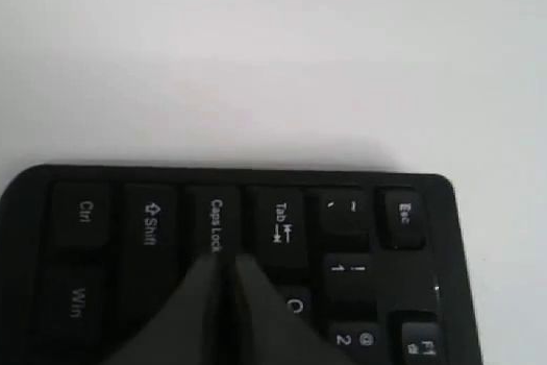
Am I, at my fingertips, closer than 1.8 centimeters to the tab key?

No

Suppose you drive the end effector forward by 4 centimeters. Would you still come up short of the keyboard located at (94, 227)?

No

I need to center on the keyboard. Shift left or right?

left

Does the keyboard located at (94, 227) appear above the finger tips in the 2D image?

Yes

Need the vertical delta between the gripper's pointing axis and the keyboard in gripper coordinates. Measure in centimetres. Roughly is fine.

up by 1

